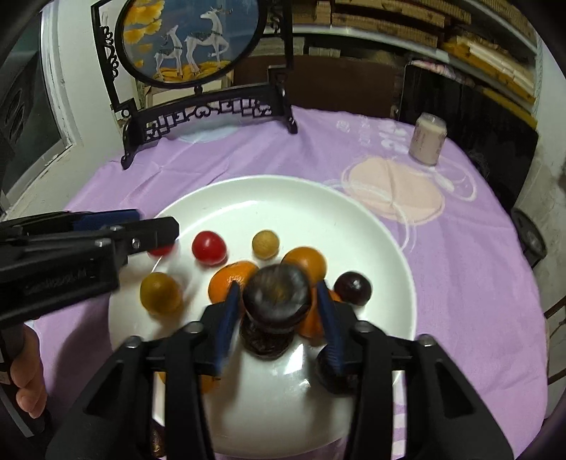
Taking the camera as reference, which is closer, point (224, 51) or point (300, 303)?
point (300, 303)

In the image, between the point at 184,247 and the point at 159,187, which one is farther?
the point at 159,187

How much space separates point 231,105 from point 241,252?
1.193 feet

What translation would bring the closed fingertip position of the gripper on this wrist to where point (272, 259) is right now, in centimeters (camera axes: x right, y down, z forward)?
(-0.8, -1.0, 7.2)

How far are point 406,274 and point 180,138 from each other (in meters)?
0.497

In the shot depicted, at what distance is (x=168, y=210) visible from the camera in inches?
8.24

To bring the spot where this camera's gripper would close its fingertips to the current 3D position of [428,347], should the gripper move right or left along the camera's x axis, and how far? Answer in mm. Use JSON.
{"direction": "right", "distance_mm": 54}

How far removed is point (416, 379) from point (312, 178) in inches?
10.93

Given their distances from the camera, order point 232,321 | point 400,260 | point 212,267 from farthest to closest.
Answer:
point 212,267 → point 400,260 → point 232,321

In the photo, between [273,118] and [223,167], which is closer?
[223,167]

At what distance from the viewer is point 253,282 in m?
0.109

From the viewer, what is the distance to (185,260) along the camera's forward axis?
0.656ft

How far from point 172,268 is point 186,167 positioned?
21.2 cm

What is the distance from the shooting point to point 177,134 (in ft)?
1.419

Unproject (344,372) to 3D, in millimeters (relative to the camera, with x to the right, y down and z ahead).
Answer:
(23, 51, 64)

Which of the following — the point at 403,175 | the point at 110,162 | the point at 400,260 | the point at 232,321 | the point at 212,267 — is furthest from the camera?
the point at 110,162

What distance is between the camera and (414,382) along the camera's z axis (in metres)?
0.051

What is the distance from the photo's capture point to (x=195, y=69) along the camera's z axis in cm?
32.3

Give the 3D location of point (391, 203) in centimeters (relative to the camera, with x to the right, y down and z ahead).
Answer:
(14.6, -3.7, 25.7)

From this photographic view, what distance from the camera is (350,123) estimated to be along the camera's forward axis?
0.449 m

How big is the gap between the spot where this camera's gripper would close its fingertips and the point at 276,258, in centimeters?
7.4

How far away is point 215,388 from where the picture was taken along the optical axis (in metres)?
0.124

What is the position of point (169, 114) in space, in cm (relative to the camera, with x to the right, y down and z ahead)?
(-24.5, -25.8, 38.4)

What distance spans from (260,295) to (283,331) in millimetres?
26

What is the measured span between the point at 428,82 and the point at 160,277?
1136 millimetres

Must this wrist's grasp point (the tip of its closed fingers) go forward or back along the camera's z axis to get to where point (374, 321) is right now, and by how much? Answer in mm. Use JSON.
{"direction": "forward", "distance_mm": 22}

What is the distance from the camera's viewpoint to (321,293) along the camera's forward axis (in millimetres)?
105
